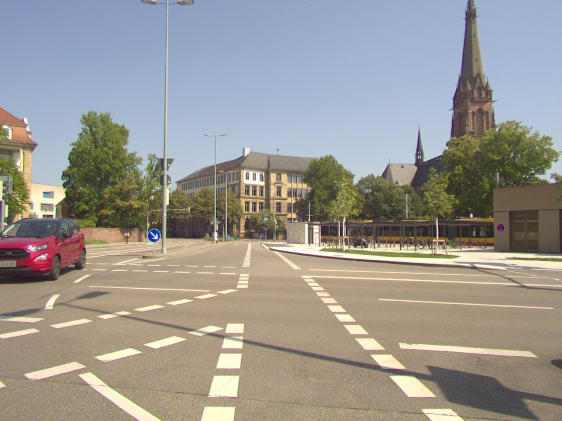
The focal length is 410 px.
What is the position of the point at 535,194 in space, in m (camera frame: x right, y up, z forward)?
(17.23, 1.03, 29.11)

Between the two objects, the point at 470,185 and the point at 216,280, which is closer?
the point at 216,280

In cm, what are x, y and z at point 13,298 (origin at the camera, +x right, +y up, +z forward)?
(-557, -178, 812)

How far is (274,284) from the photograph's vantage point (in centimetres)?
1067

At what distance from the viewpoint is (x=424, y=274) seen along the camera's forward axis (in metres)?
13.6

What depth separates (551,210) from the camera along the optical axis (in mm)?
28377

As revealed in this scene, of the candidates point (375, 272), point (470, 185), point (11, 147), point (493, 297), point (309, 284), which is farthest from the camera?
point (470, 185)

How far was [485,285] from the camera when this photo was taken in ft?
35.4

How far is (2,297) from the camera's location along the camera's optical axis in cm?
824

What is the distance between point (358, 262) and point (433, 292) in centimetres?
999

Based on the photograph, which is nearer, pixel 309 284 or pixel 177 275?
pixel 309 284

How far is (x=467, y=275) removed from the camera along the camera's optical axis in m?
13.2

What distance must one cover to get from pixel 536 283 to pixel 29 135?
246 ft

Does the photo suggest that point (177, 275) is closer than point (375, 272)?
Yes

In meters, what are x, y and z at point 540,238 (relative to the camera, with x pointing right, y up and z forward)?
(17.54, -1.87, 29.15)

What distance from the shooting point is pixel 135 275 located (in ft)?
40.4

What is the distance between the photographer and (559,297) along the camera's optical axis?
29.5ft

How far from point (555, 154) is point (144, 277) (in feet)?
243

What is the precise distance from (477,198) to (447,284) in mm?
69898

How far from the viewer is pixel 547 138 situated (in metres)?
70.9

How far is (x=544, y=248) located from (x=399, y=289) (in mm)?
23704

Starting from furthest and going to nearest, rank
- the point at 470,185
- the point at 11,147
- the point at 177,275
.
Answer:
the point at 470,185 > the point at 11,147 > the point at 177,275

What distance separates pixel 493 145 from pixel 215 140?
50.5 metres
